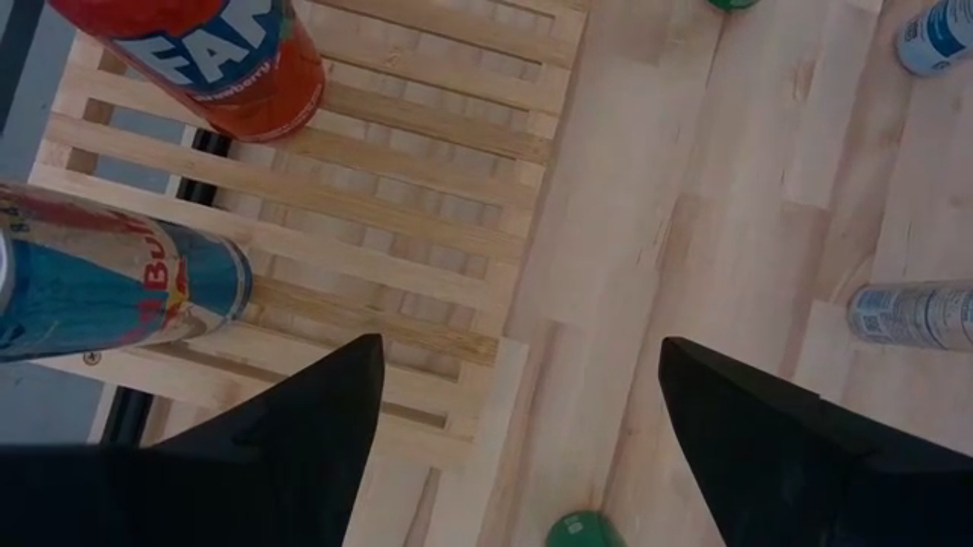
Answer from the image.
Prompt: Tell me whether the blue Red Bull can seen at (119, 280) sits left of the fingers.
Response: Yes

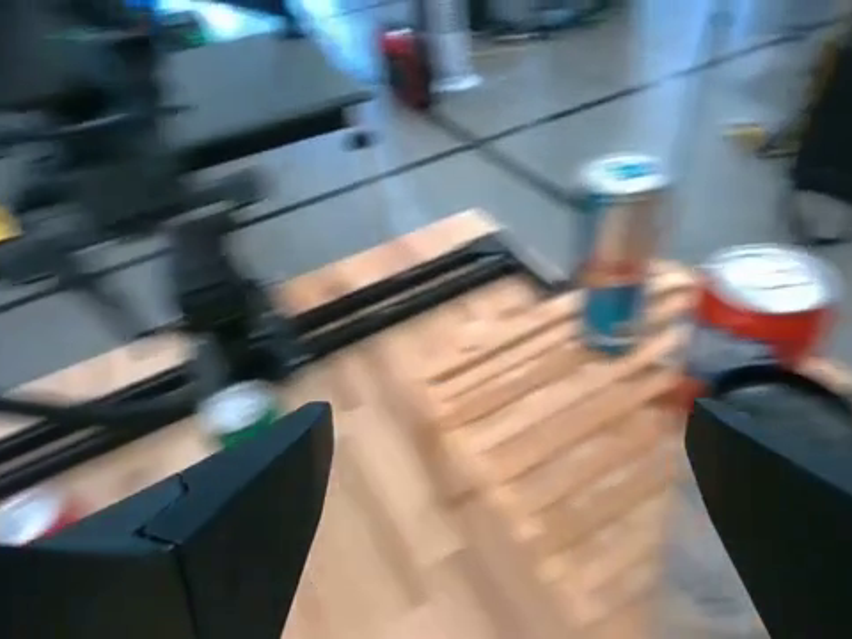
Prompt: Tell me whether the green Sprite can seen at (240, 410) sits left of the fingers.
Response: Yes

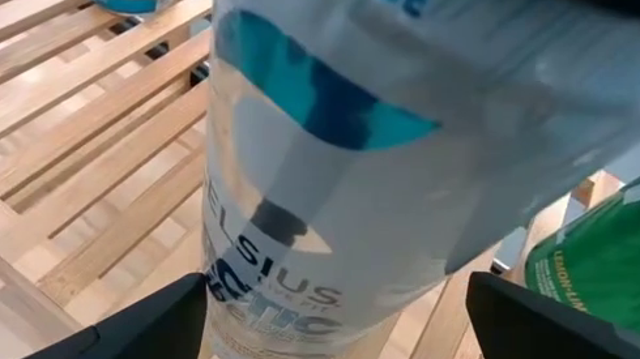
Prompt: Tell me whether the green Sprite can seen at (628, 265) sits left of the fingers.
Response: No

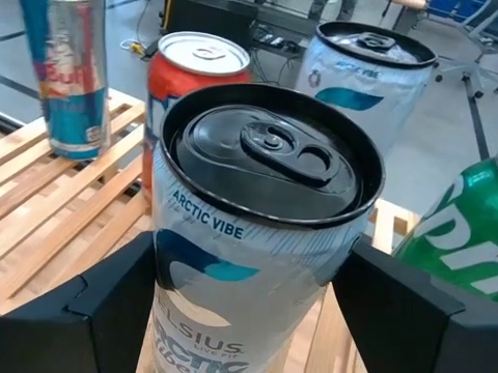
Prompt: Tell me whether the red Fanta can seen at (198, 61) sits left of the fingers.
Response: Yes

